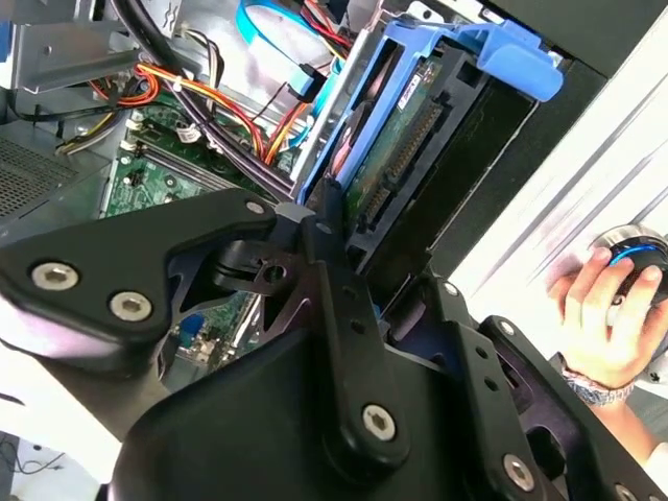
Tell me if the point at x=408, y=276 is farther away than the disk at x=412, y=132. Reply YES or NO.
YES
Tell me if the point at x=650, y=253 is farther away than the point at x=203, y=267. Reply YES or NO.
YES
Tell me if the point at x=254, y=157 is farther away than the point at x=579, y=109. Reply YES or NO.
YES
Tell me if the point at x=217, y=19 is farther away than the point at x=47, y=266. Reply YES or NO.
YES
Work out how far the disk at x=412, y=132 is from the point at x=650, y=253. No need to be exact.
377 mm
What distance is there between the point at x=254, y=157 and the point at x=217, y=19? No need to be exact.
125 mm
